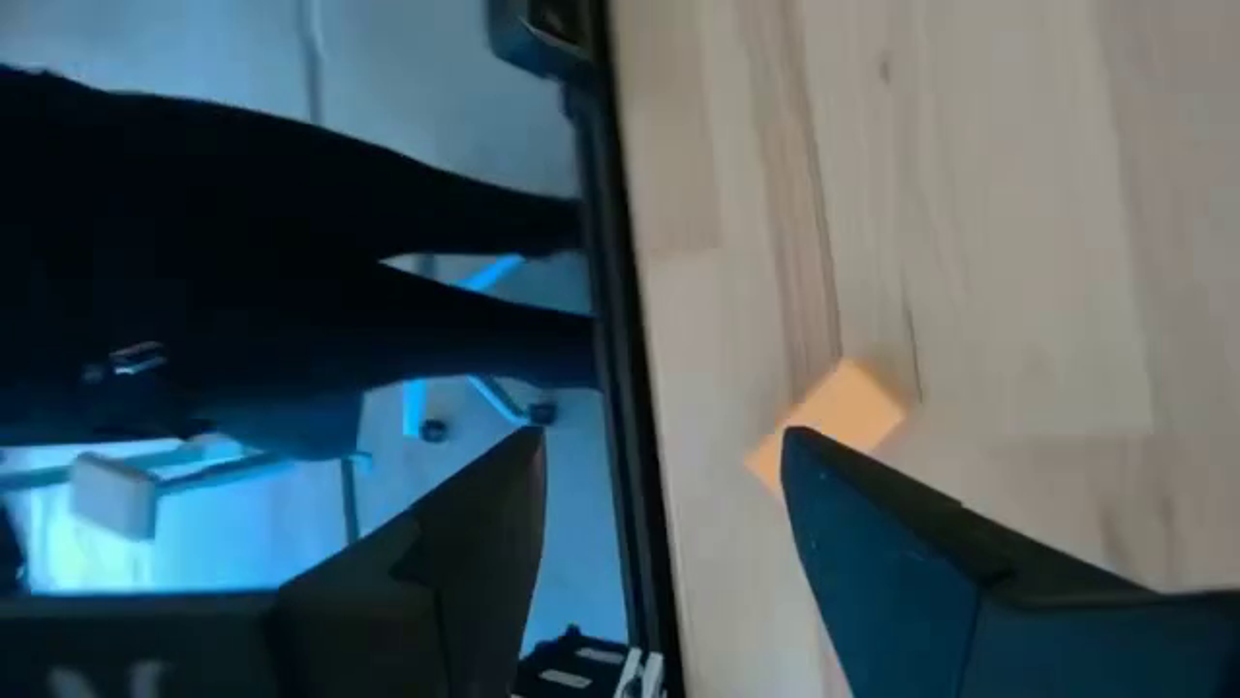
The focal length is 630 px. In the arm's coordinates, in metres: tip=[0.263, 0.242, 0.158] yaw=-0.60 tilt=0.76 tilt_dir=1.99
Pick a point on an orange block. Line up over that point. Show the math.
Orange block: pixel (849, 408)
Where the gripper would land: (924, 396)
Gap right in the picture ≈ -0.024 m
Gap up in the picture ≈ -0.004 m
Picture right, in the arm's axes = (cos(yaw), sin(yaw)) = (cos(-0.60), sin(-0.60)) = (0.825, -0.565)
Picture up, in the arm's axes = (-sin(yaw), cos(yaw)) = (0.565, 0.825)
Move = gap right × picture right + gap up × picture up = -0.024 × (0.825, -0.565) + (-0.004) × (0.565, 0.825) = (-0.022, 0.010) m
New position = tip + move = (0.263, 0.242) + (-0.022, 0.010) = (0.241, 0.252) m
Distance to move = √((-0.022)² + 0.010²) = 0.024 m
Lined up before moving (within 0.02 m)? 0.024 ≥ 0.02, so no
